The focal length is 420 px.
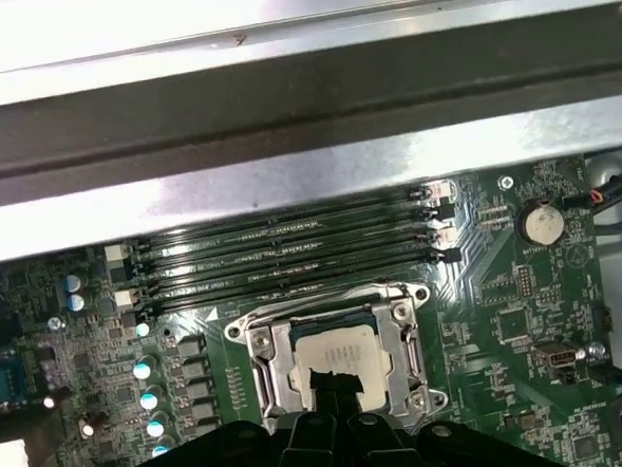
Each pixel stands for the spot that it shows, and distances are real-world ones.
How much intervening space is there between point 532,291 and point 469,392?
62 millimetres

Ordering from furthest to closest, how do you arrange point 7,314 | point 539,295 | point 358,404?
point 539,295
point 7,314
point 358,404

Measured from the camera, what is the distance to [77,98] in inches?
1.99

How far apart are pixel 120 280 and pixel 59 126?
0.489ft

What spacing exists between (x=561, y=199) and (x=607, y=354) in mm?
87

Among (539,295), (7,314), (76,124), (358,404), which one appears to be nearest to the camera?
(76,124)

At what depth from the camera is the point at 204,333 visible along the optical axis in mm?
205

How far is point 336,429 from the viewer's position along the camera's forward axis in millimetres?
110

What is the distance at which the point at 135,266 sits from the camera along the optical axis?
0.620ft

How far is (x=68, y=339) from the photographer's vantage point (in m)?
0.20

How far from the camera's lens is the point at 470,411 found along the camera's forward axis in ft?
0.71

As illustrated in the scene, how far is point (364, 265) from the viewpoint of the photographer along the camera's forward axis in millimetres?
207

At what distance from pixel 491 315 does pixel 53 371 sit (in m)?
0.22

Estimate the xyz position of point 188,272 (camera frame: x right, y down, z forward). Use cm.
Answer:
(-5.9, 1.9, 20.2)

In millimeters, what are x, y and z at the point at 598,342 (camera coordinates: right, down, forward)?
(152, 58, 219)

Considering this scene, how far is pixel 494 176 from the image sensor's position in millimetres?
211

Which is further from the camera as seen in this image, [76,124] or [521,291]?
[521,291]

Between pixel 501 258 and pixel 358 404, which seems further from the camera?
pixel 501 258

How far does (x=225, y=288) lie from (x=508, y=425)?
16.4cm

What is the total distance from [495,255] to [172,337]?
16.7cm

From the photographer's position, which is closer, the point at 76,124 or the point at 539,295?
the point at 76,124

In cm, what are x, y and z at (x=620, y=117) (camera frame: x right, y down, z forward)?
(4.3, -1.6, 5.7)

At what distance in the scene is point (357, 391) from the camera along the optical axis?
145mm
